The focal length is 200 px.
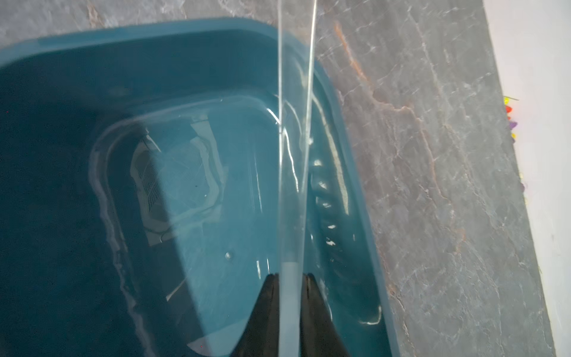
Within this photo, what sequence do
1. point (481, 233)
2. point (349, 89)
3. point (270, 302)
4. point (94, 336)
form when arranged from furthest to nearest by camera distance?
point (481, 233), point (349, 89), point (94, 336), point (270, 302)

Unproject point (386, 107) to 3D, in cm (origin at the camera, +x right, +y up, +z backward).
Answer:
(9.8, 6.1, -19.7)

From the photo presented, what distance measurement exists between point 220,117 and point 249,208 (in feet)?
0.230

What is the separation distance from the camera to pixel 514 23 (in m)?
0.219

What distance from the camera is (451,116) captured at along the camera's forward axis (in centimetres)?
21.8

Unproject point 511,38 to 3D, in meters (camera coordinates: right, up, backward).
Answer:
(0.252, 0.141, -0.222)

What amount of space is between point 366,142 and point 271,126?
0.305 feet

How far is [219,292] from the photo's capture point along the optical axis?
6.12 inches

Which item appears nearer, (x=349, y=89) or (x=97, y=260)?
(x=97, y=260)

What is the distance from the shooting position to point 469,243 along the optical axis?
8.81 inches

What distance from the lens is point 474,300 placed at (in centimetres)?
22.5

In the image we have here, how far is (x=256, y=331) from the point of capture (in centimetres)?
6.5

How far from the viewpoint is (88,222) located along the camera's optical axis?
131 mm

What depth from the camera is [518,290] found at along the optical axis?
243mm

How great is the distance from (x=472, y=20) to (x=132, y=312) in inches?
16.54

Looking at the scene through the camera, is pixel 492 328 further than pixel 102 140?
Yes

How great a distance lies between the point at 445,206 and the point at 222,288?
0.769 feet
